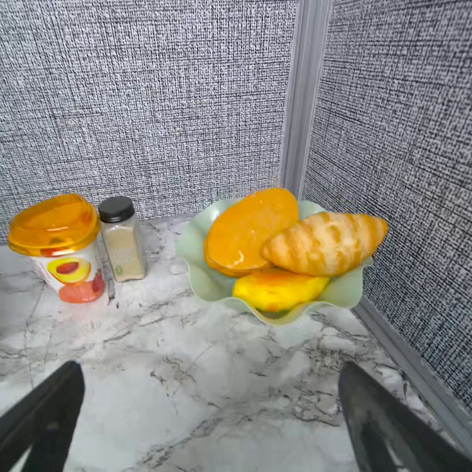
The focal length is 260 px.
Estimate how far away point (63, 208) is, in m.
0.311
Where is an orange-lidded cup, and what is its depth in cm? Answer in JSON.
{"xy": [60, 249], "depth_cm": 28.5}
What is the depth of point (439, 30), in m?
0.266
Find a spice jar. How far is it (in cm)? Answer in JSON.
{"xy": [123, 241], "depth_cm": 34.2}
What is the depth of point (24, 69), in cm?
36.5
